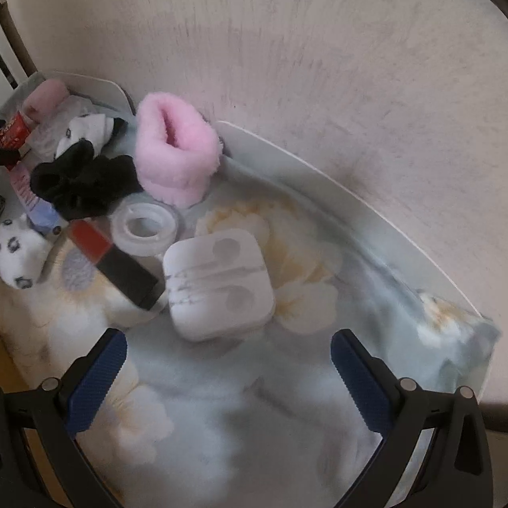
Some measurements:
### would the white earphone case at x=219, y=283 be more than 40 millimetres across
yep

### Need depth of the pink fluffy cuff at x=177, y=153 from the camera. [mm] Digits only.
120

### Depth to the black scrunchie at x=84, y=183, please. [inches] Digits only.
5.1

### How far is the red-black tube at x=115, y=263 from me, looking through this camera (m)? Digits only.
0.133

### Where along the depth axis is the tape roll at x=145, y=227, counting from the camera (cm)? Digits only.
14.9

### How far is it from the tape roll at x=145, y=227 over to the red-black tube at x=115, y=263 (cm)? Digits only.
3.1

